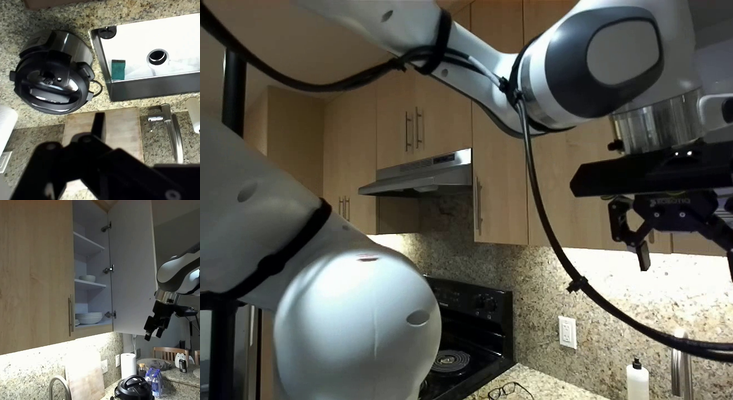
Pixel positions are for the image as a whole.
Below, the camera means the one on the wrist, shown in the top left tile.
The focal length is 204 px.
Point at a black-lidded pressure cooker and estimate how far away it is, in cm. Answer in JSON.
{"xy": [52, 75], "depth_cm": 57.7}
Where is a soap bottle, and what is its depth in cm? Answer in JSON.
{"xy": [196, 115], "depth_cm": 94.4}
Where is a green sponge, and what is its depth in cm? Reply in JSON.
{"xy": [118, 69], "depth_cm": 96.9}
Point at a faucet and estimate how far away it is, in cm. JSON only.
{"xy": [175, 135], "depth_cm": 85.2}
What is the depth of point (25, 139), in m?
1.086
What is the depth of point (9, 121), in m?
0.988
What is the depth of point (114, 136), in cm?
93.0
